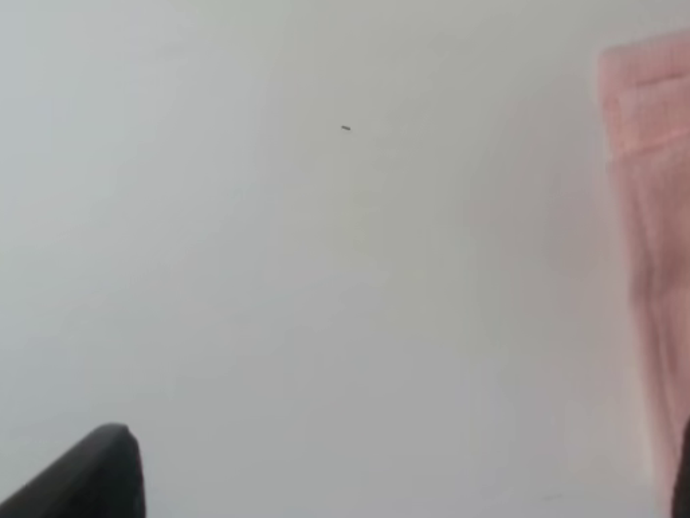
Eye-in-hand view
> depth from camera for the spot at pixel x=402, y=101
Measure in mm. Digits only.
199
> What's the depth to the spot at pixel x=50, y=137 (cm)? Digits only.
21.0
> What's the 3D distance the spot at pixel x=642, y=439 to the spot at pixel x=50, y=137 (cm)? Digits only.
17.3
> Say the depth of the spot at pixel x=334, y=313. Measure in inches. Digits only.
8.5
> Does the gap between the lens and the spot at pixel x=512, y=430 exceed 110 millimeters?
yep
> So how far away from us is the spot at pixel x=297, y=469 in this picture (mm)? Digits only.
230
